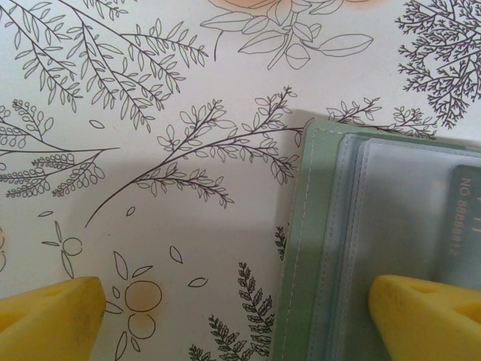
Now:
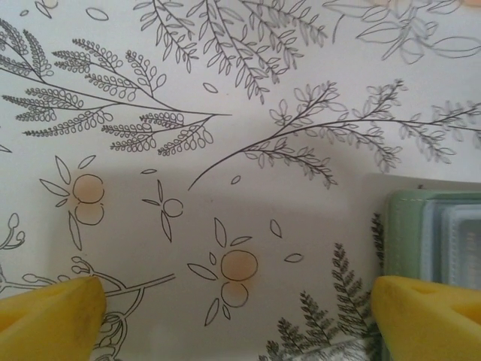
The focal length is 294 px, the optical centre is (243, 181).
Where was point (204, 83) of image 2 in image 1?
[91, 121]
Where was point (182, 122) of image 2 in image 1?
[73, 161]
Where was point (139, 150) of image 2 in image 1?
[34, 194]
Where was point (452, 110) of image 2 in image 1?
[348, 109]
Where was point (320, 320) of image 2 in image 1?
[232, 343]
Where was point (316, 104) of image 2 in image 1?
[204, 125]
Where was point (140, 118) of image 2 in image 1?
[32, 163]
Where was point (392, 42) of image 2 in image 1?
[276, 50]
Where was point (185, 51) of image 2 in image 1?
[69, 92]
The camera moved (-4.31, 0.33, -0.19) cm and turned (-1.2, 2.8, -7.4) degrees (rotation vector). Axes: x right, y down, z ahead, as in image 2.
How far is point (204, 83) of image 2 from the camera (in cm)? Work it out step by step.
Same point in image 1: (91, 121)
Lens distortion: small
Corrected for the turn = (91, 121) rotated by (1.2, -2.8, 7.4) degrees = (81, 92)
Shift in x = 81 - 204 = -123 px
Pixels from centre = 81 - 243 = -162 px
Depth = (focal length * move right - pixels from centre * move ahead) / shift = (294 * (-4.31) - (-162) * (-0.19)) / (-123) = (-1267.14 - 30.78) / (-123) = -1297.92 / (-123) = 10.6 cm
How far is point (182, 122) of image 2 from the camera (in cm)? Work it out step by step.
Same point in image 1: (73, 161)
Lens distortion: small
Corrected for the turn = (73, 161) rotated by (1.2, -2.8, 7.4) degrees = (57, 131)
Shift in x = 57 - 182 = -125 px
Pixels from centre = 57 - 243 = -186 px
Depth = (focal length * move right - pixels from centre * move ahead) / shift = (294 * (-4.31) - (-186) * (-0.19)) / (-125) = (-1267.14 - 35.34) / (-125) = -1302.48 / (-125) = 10.4 cm
